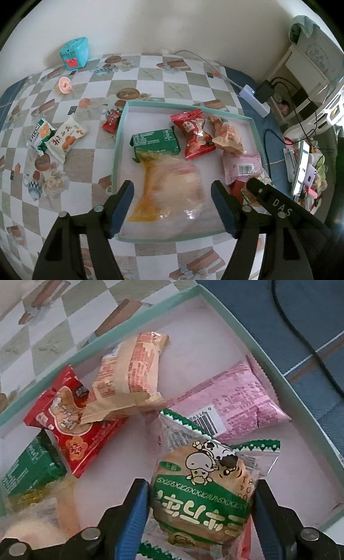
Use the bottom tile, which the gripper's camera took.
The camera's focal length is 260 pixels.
<question>Distance of the spot at pixel <322, 317> relative to the green-edged cake packet near <205, 491>?</question>
<answer>21.1 cm</answer>
<question>Now determine: the spot at pixel <100, 410> or the spot at pixel <217, 501>, which is farther from the camera?</question>
<answer>the spot at pixel <100, 410></answer>
<question>What's the camera's distance to the green-edged cake packet near <205, 491>?</question>
<answer>10.7 cm</answer>
<question>Depth of the spot at pixel <111, 416> from the viewer?</question>
<answer>18.4 cm</answer>
<question>So which is further, the spot at pixel <57, 337> or the spot at pixel <322, 317>?</question>
<answer>the spot at pixel <57, 337></answer>
<question>is the spot at pixel <96, 449> nearer to camera compared to the spot at pixel <237, 285>
Answer yes or no.</question>
<answer>yes</answer>
<question>Work out how far the spot at pixel <237, 285> is from the spot at pixel <100, 410>.</question>
<answer>19.2 cm</answer>
<question>What is the Euclidean distance between the spot at pixel <111, 416> and the spot at pixel <57, 337>?</question>
<answer>18.0 cm</answer>
